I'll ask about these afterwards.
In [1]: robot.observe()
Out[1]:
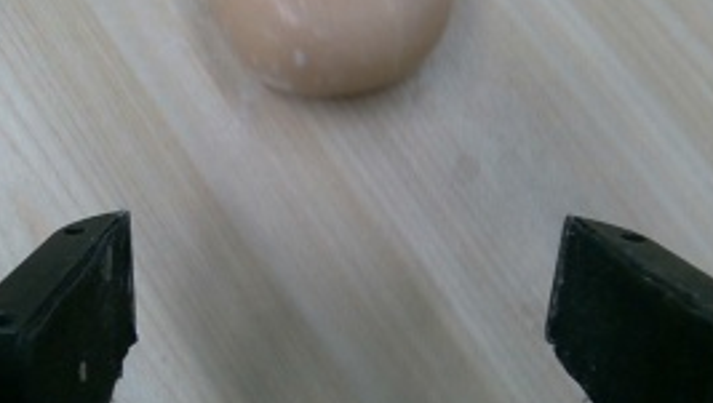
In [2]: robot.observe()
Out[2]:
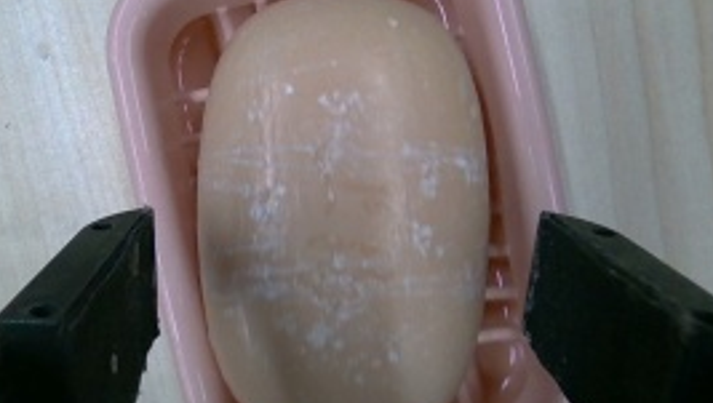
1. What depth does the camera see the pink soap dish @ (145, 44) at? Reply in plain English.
It's about 4.4 in away.
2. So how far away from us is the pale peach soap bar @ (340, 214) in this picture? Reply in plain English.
4.2 in from the camera.
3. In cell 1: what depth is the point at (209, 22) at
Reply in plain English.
Roughly 5.5 in from the viewpoint.
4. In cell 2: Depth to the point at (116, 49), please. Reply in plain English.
The camera is 4.4 in from the point at (116, 49).
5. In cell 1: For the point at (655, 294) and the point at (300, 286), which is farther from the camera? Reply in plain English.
The point at (300, 286).
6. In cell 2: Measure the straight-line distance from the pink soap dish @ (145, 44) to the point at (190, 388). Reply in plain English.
Best guess: 2.8 in.
